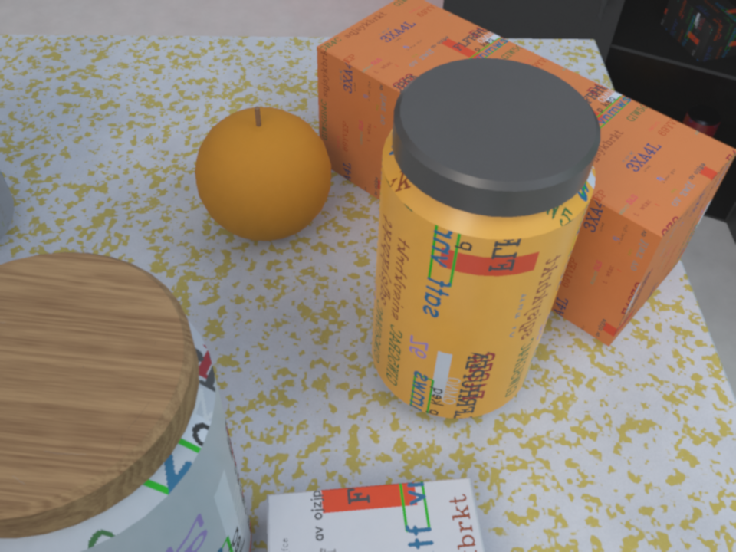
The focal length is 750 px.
The spot at pixel [475, 317] and the jar at [476, 229] sit about 4 cm from each other.
The camera is separated from the jar at [476, 229] by 23 cm.
As far as I can tell, the spot at pixel [475, 317] is 27 cm from the camera.
In this image, the depth of the spot at pixel [412, 181] is roughly 24 cm.
The spot at pixel [239, 87] appears at a camera distance of 48 cm.
The distance from the camera to the spot at pixel [313, 137] is 37 cm.
